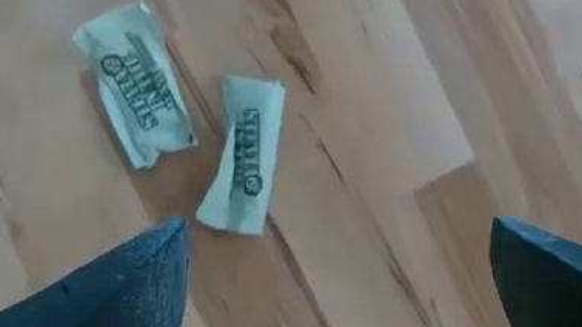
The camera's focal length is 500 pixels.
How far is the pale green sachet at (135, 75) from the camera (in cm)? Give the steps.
Physical size ~ 5.9 cm
Edge pixels: (107, 12), (170, 151)
Apparent size = sqrt((170 - 107)**2 + (151 - 12)**2) = 153 px
Depth = focal length * physical size / apparent size = 500 * 5.9 / 153 = 19.3 cm
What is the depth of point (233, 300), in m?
0.202
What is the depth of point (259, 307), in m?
0.203
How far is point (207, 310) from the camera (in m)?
0.200
